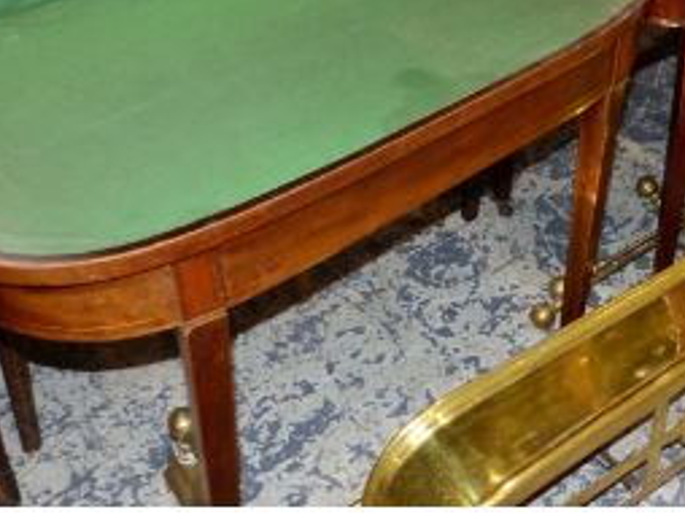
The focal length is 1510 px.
The distance from the camera to the table apron at (289, 227) is 1.76 metres.
The distance from the camera to the card table leg at (214, 405) is 1.79 metres.
The width across the card table leg at (214, 405) works out to 0.05 metres.
